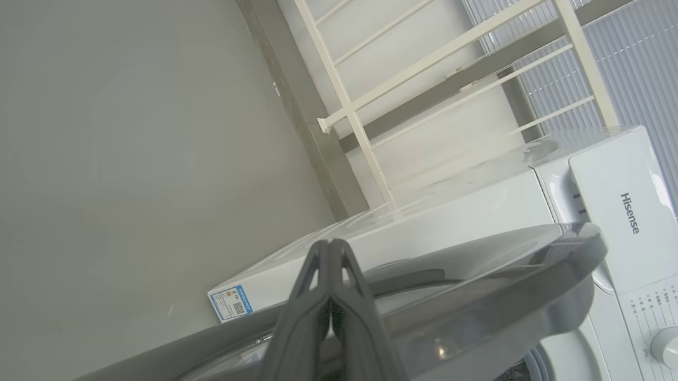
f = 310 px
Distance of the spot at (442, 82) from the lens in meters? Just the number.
1.37

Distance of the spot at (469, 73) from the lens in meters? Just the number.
1.33

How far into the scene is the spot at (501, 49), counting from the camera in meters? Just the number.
1.29

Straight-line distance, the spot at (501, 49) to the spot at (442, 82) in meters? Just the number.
0.25

